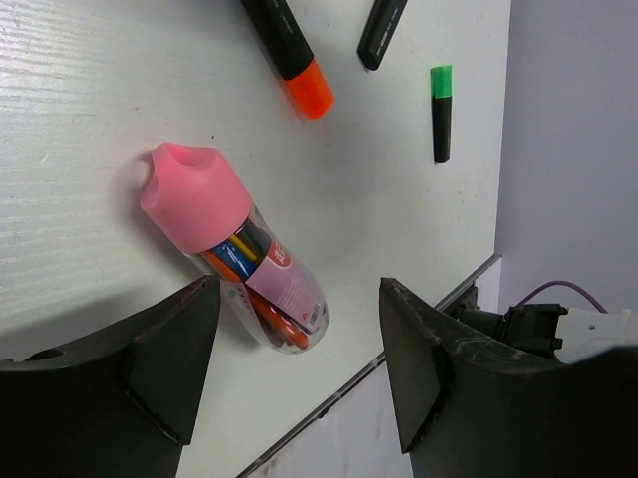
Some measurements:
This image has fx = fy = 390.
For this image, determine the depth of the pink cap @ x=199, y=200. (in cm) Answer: About 16.1 cm.
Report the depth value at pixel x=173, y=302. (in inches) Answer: About 4.4 in.
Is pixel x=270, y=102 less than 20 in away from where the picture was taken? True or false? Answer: True.
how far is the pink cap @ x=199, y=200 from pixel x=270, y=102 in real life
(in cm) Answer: About 10.6 cm.
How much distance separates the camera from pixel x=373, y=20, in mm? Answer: About 307 mm.
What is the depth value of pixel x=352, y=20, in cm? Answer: About 29.4 cm.
